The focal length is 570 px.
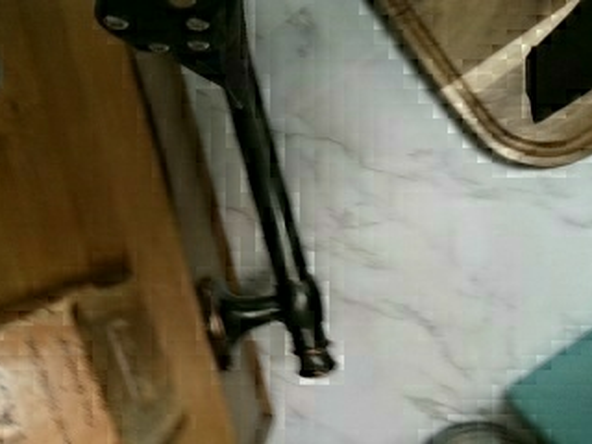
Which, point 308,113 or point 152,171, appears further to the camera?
point 308,113

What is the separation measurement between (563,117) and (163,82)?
25.9cm

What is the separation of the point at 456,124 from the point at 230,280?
0.19m

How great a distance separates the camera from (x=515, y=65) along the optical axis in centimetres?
38.1

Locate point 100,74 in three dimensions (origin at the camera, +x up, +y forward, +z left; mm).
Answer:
(74, 284, 98)

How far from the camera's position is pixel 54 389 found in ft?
0.81

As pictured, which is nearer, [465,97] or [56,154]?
[56,154]

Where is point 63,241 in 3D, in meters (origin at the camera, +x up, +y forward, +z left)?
(-0.010, 0.288, 0.119)

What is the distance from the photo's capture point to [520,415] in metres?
0.40

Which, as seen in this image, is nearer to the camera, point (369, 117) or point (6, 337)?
point (6, 337)

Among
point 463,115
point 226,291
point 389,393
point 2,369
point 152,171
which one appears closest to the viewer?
point 2,369

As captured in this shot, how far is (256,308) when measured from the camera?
0.33m

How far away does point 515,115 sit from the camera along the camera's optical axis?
1.258ft

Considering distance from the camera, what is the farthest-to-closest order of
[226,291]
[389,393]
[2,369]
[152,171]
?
[389,393], [226,291], [152,171], [2,369]

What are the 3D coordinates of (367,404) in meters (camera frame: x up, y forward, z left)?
(-0.130, 0.411, -0.050)

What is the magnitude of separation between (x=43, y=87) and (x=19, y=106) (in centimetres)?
1.6

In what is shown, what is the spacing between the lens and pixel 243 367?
361mm

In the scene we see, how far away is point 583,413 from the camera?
343 mm

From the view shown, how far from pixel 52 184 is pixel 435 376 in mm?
283

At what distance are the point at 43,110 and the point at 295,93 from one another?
179mm

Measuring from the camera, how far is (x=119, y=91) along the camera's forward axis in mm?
284

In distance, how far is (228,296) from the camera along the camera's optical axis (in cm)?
33.0

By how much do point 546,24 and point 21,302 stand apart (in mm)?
360
